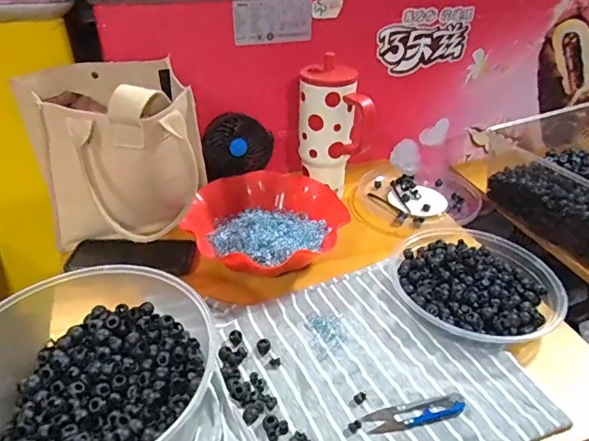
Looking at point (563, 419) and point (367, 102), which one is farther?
point (367, 102)

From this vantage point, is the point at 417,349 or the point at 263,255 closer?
the point at 417,349

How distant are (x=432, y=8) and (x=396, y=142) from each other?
9.74 inches

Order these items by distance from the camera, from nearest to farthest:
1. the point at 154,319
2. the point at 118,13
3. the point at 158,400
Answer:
the point at 158,400 → the point at 154,319 → the point at 118,13

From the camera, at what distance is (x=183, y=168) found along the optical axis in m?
0.644

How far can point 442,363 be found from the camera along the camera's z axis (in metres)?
0.513

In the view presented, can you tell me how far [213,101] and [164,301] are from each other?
0.353m

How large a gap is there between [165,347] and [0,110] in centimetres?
48.3

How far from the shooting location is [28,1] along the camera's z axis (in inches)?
24.32

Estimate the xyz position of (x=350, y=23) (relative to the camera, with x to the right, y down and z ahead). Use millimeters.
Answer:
(91, -323, 760)

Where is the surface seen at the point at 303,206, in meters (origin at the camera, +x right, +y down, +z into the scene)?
(0.015, -0.022, 0.754)

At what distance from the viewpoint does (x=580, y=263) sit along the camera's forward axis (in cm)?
73.1

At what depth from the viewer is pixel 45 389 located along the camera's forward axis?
44.3 centimetres

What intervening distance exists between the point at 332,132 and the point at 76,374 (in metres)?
0.468

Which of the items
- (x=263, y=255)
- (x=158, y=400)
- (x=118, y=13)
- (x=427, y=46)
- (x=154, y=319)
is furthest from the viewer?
(x=427, y=46)

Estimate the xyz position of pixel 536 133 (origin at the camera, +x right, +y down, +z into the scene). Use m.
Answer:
(0.537, -0.193, 1.032)

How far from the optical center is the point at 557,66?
3.158 feet

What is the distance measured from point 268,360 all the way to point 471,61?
2.288 ft

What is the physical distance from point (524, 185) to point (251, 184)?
0.455m

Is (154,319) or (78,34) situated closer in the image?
(154,319)

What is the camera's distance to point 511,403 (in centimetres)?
47.3

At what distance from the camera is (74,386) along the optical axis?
444mm

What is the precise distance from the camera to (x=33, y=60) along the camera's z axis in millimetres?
662
